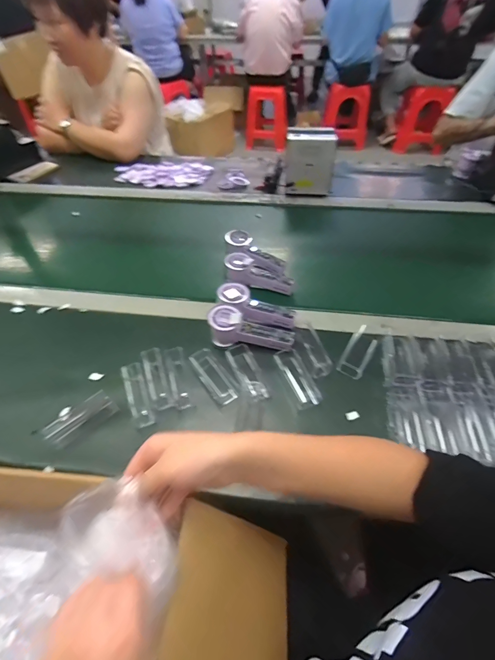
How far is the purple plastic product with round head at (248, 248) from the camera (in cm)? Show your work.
Opposite edges: (224, 236), (285, 264)
Real size: about 15.0 cm
Size in pixels = sqrt((285 - 224)^2 + (264 - 236)^2) = 67 px
Focal length: about 330 px
Depth = focal length * real size / size in pixels = 330 * 15.0 / 67 = 73.9 cm
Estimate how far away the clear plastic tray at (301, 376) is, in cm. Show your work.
Opposite edges: (285, 351), (312, 406)
Real size: about 9.9 cm
Size in pixels = sqrt((312 - 285)^2 + (406 - 351)^2) = 61 px
Depth = focal length * real size / size in pixels = 330 * 9.9 / 61 = 53.6 cm
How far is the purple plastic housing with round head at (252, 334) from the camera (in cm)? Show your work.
Opposite edges: (209, 326), (293, 332)
Real size: about 14.8 cm
Size in pixels = sqrt((293 - 209)^2 + (332 - 326)^2) = 84 px
Depth = focal length * real size / size in pixels = 330 * 14.8 / 84 = 58.1 cm
